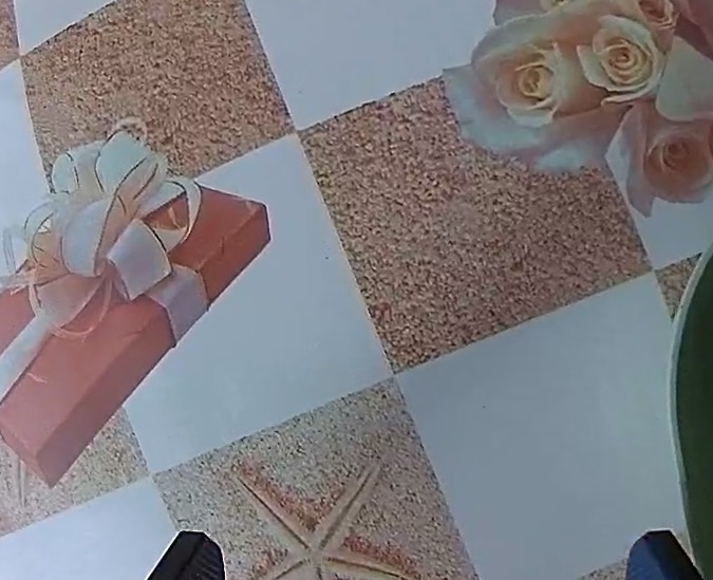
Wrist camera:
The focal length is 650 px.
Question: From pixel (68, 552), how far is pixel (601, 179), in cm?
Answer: About 19.2cm apart.

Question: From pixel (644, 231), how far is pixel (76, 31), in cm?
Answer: About 18.6cm apart.

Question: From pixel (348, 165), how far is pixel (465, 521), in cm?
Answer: About 10.1cm apart.

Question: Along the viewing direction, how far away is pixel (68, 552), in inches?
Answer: Its depth is about 7.0in.

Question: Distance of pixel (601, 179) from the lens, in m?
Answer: Looks like 0.167m.

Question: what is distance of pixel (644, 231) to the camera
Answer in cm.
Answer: Around 16.4cm.

